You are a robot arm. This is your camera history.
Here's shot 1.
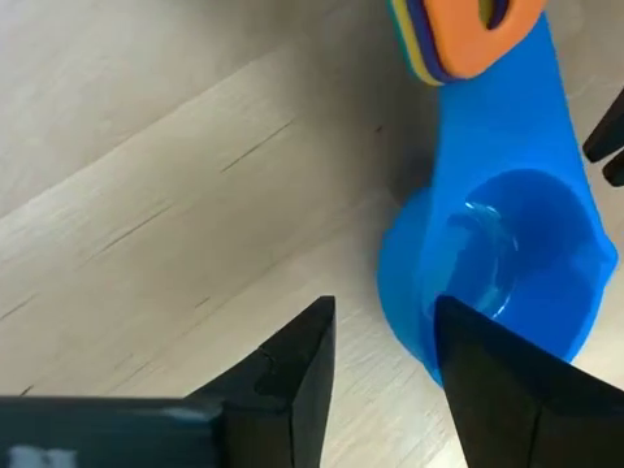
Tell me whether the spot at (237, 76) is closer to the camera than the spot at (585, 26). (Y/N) Y
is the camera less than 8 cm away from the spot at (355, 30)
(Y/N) N
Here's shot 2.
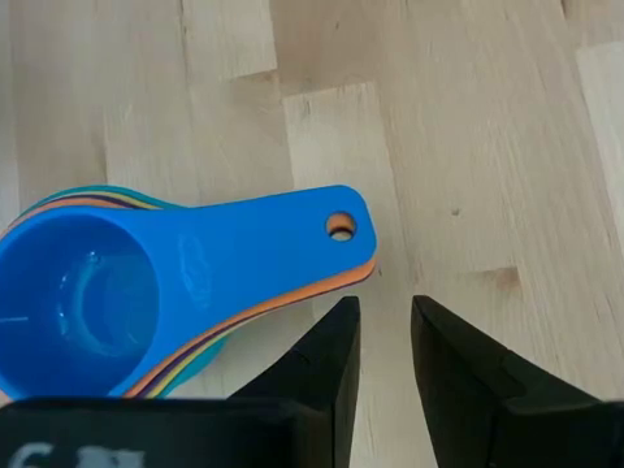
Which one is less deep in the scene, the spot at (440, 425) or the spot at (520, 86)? The spot at (440, 425)
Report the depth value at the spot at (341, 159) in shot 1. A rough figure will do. About 12 cm
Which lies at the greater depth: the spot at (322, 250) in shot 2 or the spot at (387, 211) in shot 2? The spot at (387, 211) in shot 2
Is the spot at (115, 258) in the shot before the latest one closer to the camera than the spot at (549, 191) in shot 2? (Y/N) Y
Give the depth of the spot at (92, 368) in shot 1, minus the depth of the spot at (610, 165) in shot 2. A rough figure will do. -7 cm
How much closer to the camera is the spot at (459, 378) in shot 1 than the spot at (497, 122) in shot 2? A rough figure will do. 11 cm
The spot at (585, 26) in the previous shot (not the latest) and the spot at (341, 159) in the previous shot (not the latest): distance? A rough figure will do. About 11 cm
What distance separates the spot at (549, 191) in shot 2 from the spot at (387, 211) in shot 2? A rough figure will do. About 7 cm
